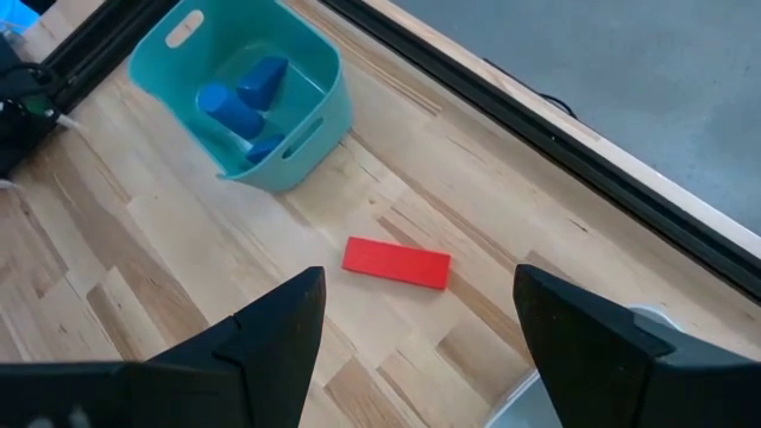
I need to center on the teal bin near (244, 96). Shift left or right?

Left, as far as I can tell.

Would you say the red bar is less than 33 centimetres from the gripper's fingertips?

yes

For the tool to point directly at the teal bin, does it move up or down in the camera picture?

Go up.

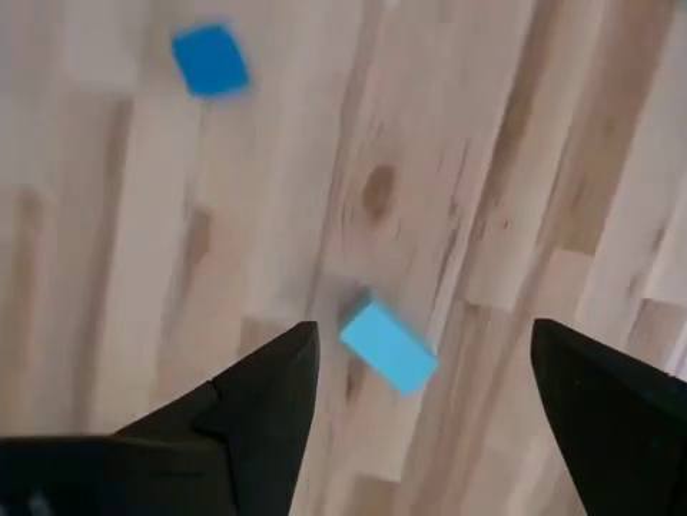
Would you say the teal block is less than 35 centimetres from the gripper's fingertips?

yes

